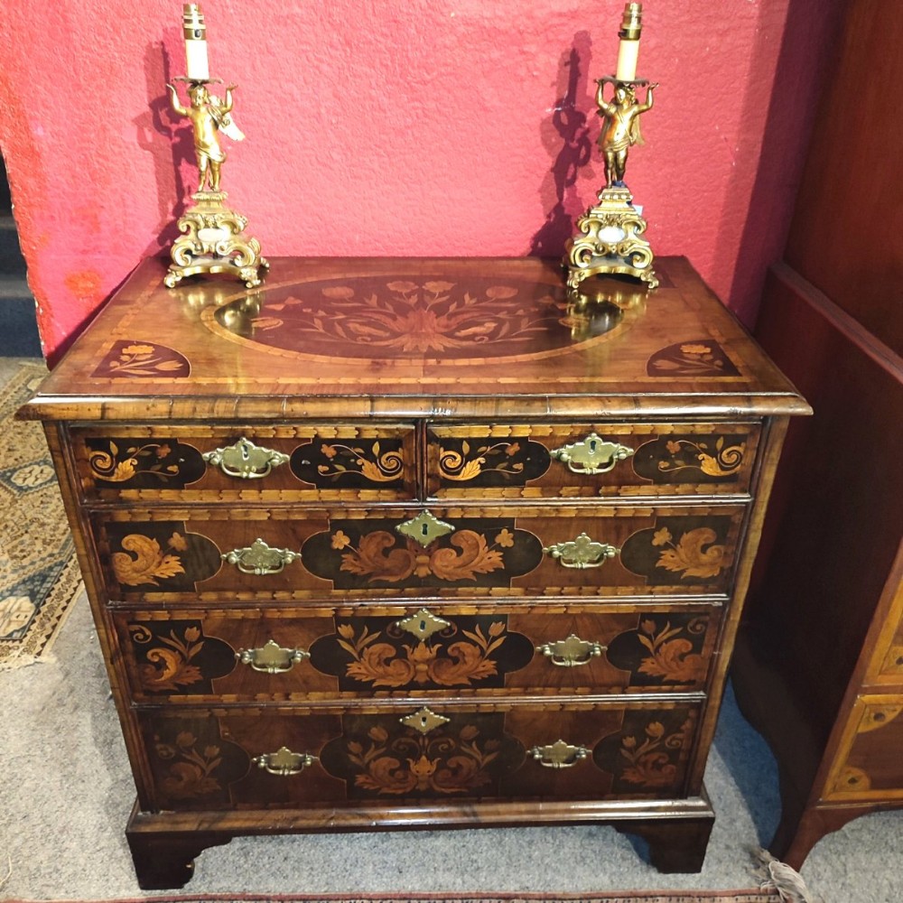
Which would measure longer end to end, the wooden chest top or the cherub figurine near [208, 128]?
The wooden chest top.
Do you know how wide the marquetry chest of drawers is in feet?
3.1 ft.
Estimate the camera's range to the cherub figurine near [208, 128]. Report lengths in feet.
6.2 ft.
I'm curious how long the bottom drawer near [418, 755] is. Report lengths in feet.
2.7 ft.
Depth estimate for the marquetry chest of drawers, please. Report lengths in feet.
5.7 ft.
